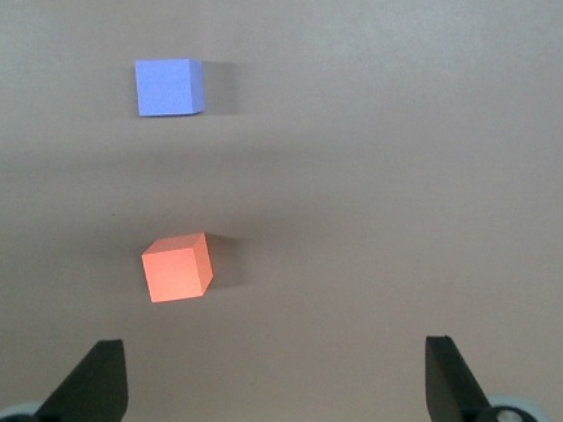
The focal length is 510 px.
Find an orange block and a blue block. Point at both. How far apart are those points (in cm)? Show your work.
Orange block: at (176, 263), depth ≈ 59.1 cm
Blue block: at (170, 86), depth ≈ 55.5 cm
Gap across the image ≈ 20.1 cm
Depth gap = 59.1 - 55.5 = 3.6 cm
Distance = sqrt(gap across the image^2 + depth gap^2) = sqrt(20.1^2 + 3.6^2) = 20.4 cm
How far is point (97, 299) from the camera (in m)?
0.666
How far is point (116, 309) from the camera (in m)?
0.668
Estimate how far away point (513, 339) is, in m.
0.662
